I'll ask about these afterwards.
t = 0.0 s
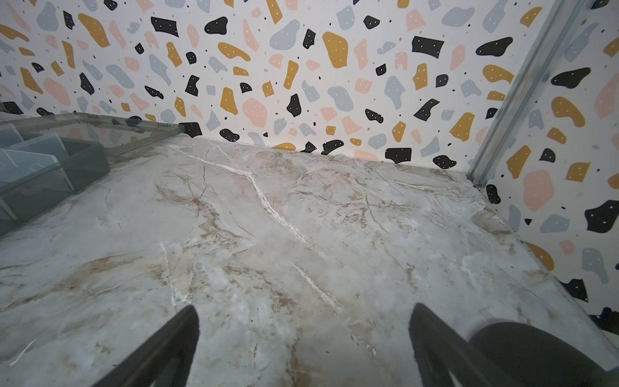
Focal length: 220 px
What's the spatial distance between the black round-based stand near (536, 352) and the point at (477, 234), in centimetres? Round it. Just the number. 15
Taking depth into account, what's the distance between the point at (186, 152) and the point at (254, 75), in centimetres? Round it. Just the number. 20
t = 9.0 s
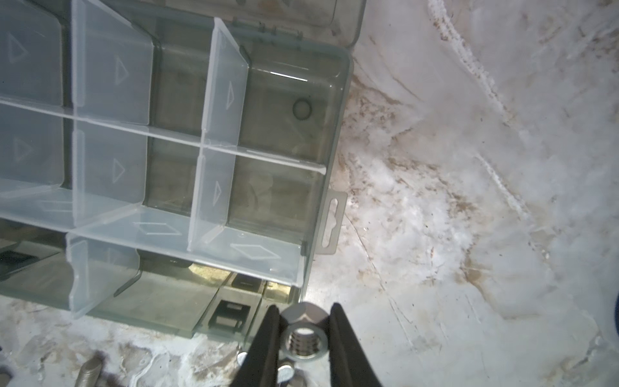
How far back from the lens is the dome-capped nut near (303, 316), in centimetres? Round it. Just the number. 9
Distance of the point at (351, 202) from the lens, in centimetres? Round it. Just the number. 19
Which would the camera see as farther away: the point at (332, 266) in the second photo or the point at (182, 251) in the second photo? point at (332, 266) in the second photo
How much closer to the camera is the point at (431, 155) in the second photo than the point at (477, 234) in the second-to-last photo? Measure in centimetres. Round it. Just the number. 12
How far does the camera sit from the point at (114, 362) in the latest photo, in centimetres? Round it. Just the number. 22
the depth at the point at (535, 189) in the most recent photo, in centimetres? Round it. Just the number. 18
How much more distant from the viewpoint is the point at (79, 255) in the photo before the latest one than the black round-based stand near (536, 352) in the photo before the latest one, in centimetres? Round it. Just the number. 6
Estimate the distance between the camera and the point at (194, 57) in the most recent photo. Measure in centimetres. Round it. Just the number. 17
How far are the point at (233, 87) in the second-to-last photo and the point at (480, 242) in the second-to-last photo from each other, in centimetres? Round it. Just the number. 51
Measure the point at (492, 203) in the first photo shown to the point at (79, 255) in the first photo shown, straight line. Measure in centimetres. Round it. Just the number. 66
